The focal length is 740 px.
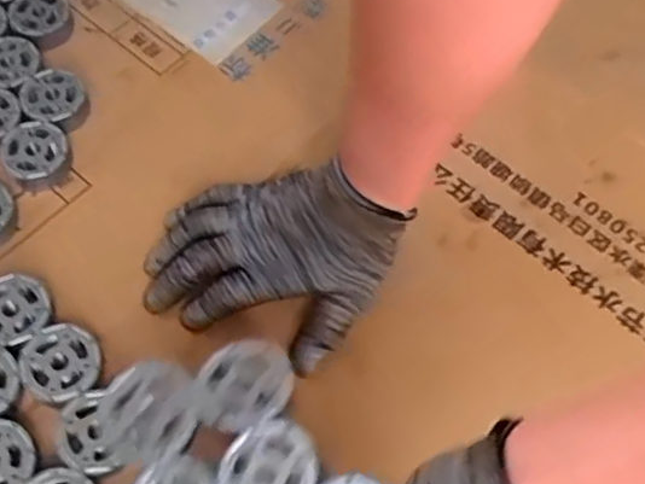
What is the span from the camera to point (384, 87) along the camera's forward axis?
0.389 meters

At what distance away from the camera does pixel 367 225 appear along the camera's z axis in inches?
20.10

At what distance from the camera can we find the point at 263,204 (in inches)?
20.41

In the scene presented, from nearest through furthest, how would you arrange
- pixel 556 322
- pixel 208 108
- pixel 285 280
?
pixel 285 280 → pixel 556 322 → pixel 208 108

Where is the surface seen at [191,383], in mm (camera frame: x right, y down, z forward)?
(-71, 76, 397)

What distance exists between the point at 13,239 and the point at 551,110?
0.444 metres

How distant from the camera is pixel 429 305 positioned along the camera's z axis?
548mm

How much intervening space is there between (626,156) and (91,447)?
0.466 m

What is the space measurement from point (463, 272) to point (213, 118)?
0.235 m

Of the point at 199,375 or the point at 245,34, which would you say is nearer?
the point at 199,375

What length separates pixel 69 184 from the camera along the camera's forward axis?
1.828ft

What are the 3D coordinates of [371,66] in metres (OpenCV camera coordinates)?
(0.024, -0.089, 0.381)

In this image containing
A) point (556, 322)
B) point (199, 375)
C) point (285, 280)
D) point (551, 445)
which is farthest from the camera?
point (556, 322)

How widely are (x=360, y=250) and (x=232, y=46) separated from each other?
9.36 inches

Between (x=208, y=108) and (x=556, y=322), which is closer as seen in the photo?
(x=556, y=322)

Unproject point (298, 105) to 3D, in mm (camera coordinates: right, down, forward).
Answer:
(-21, -117, 637)

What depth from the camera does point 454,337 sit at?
1.785 feet

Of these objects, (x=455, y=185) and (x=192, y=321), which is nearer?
(x=192, y=321)

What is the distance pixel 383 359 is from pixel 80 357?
20.9 centimetres

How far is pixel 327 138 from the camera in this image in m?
0.589

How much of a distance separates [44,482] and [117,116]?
288 millimetres

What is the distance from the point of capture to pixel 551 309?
55.7cm

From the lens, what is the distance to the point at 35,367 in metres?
0.468
